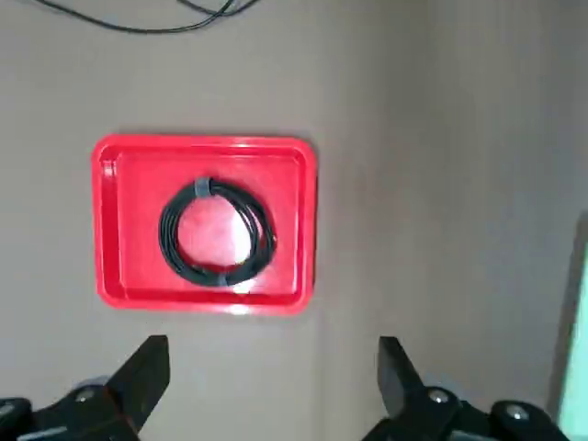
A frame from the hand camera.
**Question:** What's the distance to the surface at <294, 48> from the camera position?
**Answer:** Depth: 531 mm.

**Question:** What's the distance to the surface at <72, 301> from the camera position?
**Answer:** Depth: 584 mm.

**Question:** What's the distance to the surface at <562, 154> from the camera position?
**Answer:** Depth: 537 mm.

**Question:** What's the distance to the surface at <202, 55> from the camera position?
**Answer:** Depth: 536 mm.

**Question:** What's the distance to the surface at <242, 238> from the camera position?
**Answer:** Depth: 564 mm.

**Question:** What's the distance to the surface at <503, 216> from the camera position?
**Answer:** Depth: 549 mm.

